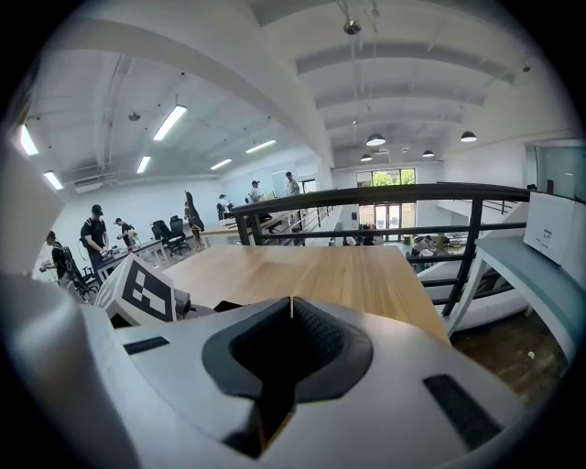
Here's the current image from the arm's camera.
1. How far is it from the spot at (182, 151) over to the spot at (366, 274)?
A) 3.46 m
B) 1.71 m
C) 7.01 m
C
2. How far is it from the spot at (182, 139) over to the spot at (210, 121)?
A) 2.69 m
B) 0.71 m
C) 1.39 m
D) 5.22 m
C
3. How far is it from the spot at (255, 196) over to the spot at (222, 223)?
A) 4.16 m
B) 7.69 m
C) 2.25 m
C
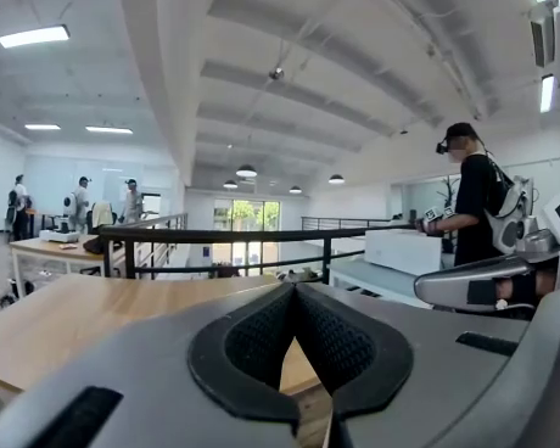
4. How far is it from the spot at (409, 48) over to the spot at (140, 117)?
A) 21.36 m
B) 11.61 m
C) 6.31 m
C
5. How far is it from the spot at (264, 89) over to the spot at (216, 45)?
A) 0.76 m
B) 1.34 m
B
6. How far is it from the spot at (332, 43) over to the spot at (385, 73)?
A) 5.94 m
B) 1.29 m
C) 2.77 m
B
